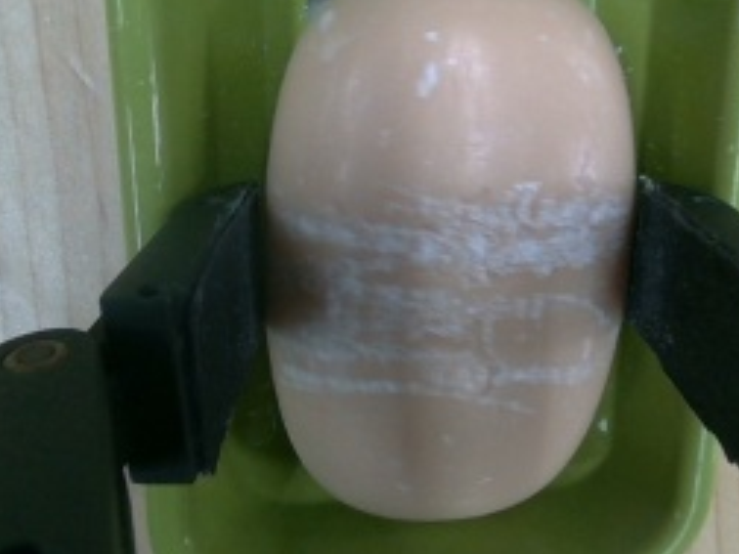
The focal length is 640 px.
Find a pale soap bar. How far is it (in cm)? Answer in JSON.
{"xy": [450, 238], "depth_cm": 7.6}
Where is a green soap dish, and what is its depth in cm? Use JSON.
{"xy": [133, 45], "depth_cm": 8.3}
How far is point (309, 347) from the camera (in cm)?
8.2
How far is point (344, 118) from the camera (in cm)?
7.4
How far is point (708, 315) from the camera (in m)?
0.076
